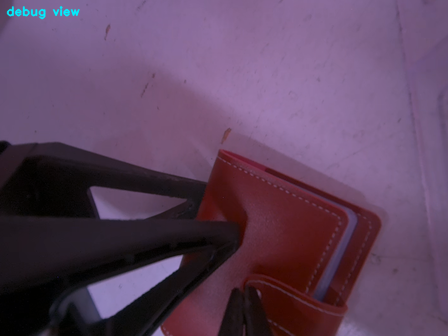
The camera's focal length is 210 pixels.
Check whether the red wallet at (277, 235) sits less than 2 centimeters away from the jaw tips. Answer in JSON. {"value": false}
